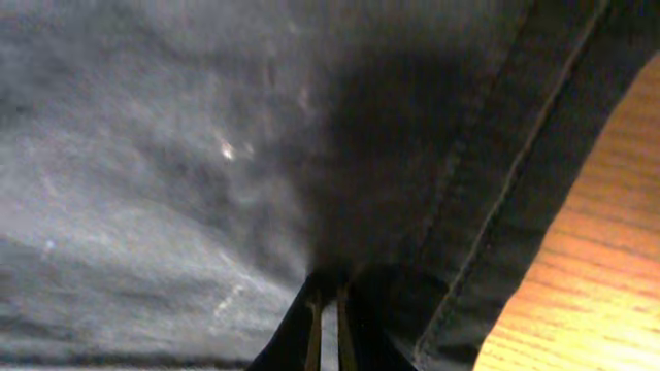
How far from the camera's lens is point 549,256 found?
0.08m

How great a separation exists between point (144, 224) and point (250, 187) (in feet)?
0.12

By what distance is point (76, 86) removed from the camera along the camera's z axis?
0.270ft

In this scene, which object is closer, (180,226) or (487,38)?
(487,38)

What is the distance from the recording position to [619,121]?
6.9 centimetres

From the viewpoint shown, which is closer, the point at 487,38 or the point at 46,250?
the point at 487,38

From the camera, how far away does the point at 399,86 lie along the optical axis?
2.89 inches

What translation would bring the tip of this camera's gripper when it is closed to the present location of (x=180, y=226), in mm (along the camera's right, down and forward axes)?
(-42, -23, 1)

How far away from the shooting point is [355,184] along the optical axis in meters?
0.08

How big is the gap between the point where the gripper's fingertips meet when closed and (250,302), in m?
0.03

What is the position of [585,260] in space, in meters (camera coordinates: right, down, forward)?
(0.063, 0.019, 0.081)

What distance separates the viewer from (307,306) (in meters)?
0.08

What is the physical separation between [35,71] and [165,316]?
8.0 centimetres

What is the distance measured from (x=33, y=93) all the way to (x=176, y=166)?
3.9 centimetres

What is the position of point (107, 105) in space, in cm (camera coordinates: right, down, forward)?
(-5.5, -2.0, 8.4)

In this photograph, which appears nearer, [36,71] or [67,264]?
[36,71]

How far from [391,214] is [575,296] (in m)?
0.05

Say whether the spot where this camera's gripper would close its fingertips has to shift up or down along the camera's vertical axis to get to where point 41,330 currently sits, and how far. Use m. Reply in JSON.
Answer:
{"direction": "down", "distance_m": 0.019}

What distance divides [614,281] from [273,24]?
0.334ft

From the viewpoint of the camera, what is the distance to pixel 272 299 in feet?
0.33

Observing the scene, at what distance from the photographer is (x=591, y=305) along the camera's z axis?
8.5 cm

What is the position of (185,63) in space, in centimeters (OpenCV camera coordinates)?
(-3.3, -2.8, 7.7)

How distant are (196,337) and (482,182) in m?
0.10

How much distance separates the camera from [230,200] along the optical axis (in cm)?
9.1

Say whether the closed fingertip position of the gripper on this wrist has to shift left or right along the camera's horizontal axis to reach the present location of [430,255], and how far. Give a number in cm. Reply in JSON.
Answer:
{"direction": "right", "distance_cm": 2.7}
